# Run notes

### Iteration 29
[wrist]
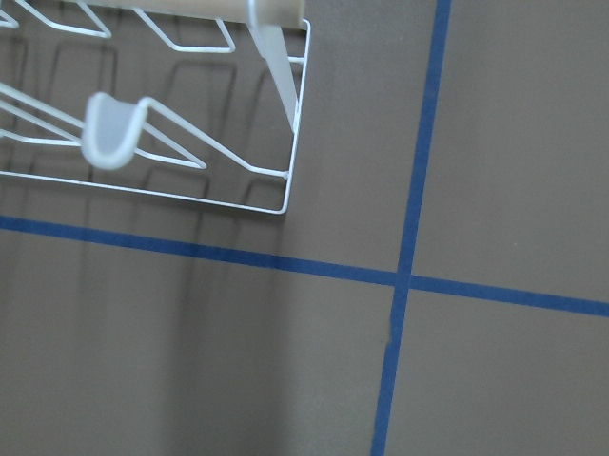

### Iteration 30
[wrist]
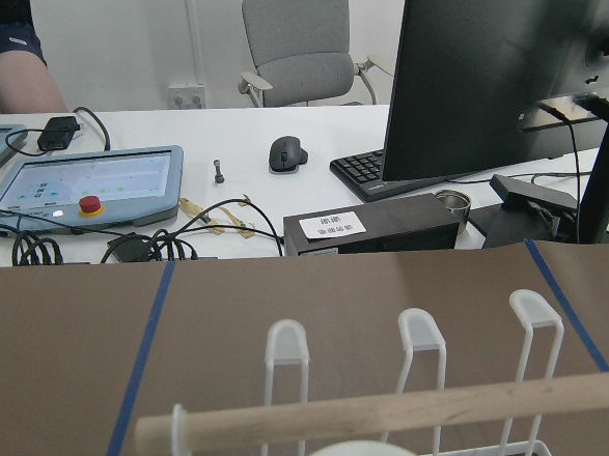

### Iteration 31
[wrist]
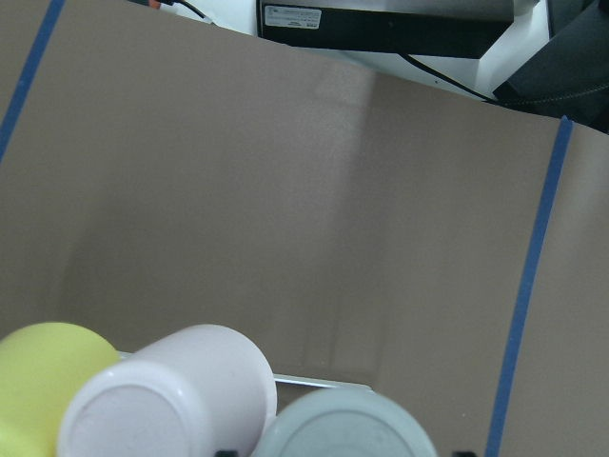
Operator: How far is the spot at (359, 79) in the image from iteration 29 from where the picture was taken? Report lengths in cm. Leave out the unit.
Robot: 30.5
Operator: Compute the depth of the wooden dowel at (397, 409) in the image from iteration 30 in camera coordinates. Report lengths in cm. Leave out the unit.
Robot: 18.2

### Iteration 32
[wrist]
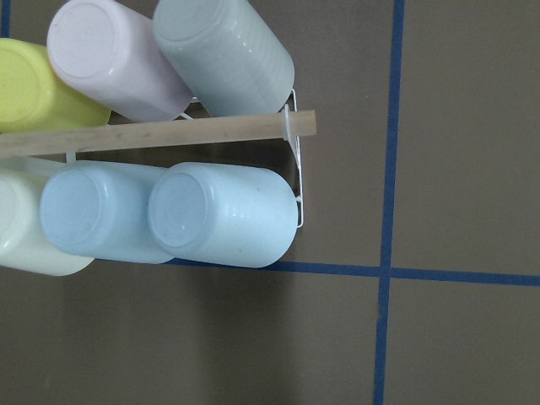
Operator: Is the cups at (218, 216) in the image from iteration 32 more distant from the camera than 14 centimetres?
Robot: yes
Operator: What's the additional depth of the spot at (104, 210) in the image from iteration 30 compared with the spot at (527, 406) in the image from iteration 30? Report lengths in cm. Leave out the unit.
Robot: 55.5
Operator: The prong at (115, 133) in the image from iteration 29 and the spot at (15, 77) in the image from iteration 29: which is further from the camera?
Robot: spot at (15, 77) in the image from iteration 29
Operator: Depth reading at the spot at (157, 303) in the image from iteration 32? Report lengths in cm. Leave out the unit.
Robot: 38.9
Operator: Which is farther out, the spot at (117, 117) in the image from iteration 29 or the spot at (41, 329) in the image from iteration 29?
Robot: spot at (41, 329) in the image from iteration 29
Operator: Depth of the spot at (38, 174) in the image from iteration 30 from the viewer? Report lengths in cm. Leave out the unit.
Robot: 84.3
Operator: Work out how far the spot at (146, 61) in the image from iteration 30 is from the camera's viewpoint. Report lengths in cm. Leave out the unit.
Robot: 226.4
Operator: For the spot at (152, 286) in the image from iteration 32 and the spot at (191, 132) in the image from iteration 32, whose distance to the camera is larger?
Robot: spot at (152, 286) in the image from iteration 32
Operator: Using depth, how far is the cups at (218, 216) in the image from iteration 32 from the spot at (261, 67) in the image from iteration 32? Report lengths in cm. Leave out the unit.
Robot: 10.4
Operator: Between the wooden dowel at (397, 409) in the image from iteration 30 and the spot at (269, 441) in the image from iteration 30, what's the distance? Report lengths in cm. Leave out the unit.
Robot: 4.9
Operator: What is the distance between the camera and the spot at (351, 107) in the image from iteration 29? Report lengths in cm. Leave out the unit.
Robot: 30.6
